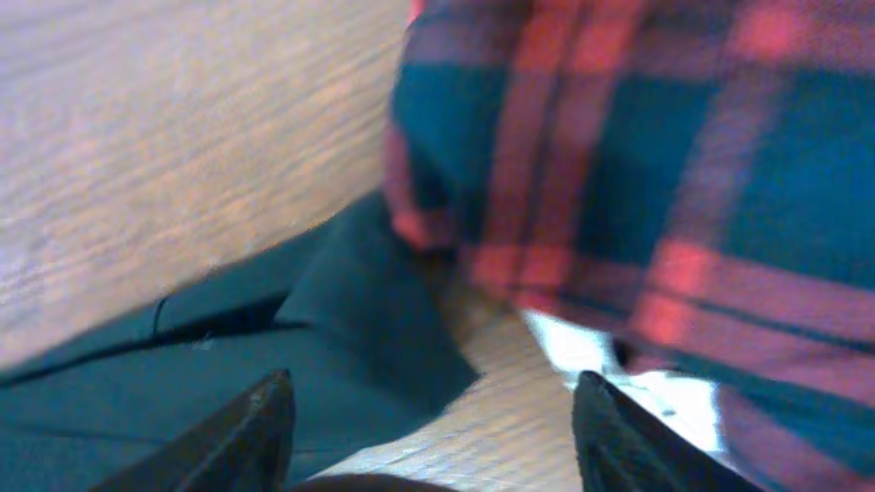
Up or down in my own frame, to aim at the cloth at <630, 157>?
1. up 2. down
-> 1
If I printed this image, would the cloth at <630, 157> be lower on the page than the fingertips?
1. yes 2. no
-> 2
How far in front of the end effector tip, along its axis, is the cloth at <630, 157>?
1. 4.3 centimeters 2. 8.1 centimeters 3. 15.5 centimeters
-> 1
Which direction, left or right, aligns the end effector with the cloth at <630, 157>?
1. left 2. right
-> 2
